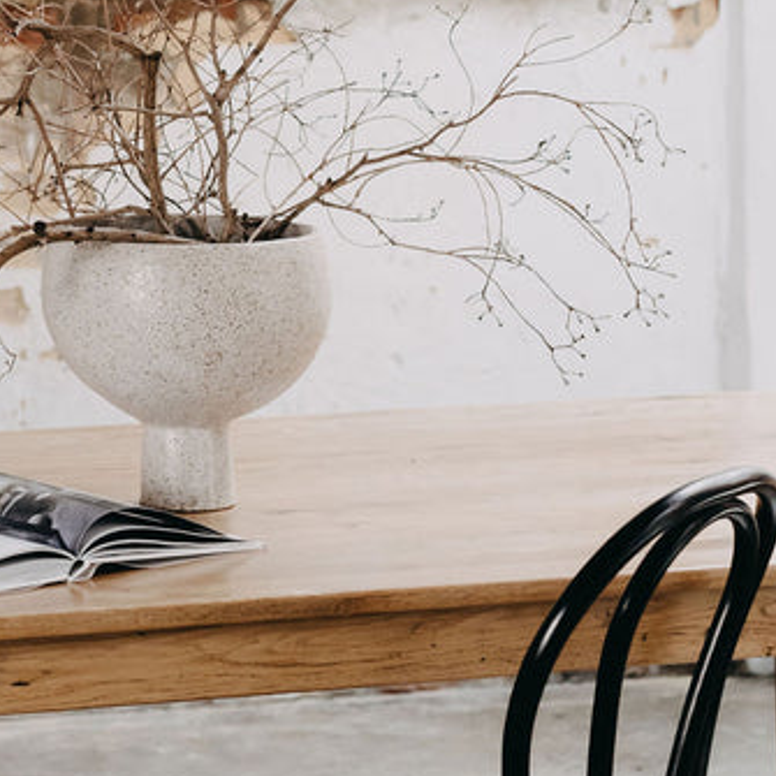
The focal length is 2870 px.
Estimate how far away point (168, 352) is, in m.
2.729
